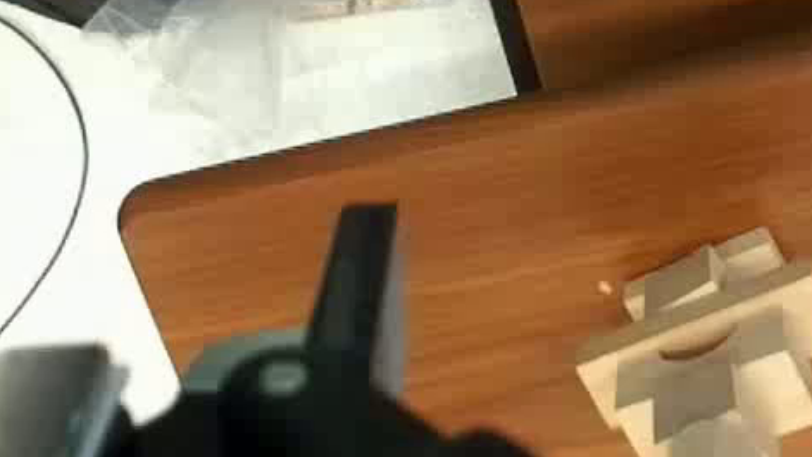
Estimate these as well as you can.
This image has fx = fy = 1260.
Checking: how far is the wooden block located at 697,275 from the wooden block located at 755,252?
0.028 meters
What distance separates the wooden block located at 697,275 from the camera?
0.460 meters
